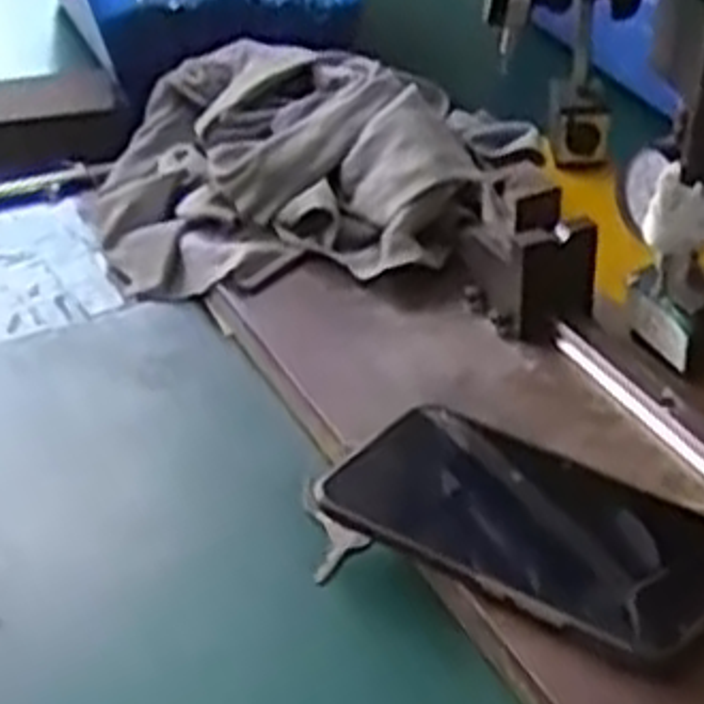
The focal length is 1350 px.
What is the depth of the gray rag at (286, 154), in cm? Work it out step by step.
Edges: (95, 192), (538, 148)
Physical size ≈ 23.6 cm
Size in the image = √((538 − 95)² + (192 − 148)²) = 445 px
Distance from the camera = focal length × physical size ÷ size in the image = 1350 × 23.6 ÷ 445 = 71.6 cm
